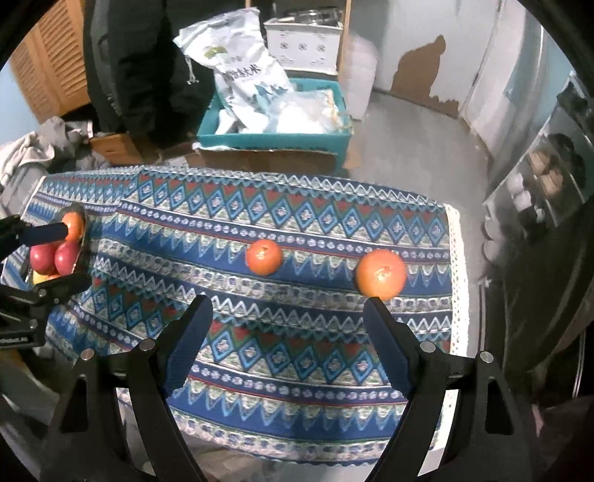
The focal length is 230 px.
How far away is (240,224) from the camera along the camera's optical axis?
0.338m

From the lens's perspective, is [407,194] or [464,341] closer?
[464,341]

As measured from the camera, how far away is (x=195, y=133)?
80.5 centimetres

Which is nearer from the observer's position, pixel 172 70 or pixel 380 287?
pixel 380 287

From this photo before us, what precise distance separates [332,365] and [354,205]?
230 millimetres

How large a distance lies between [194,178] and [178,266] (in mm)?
152

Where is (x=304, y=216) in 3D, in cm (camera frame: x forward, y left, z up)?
(34.0, -2.6, 3.5)

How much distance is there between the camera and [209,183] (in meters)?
0.351

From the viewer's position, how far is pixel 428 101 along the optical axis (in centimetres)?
115.2

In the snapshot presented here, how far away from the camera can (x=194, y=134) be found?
2.649 feet

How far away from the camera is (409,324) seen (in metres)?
0.256

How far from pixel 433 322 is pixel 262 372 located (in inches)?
9.20

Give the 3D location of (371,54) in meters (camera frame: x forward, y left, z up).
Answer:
(0.678, -0.355, 0.779)

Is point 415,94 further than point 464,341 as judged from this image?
Yes

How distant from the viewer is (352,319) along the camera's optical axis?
10.85 inches

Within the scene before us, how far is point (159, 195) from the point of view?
1.146 feet

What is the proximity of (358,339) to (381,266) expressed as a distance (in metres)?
0.099
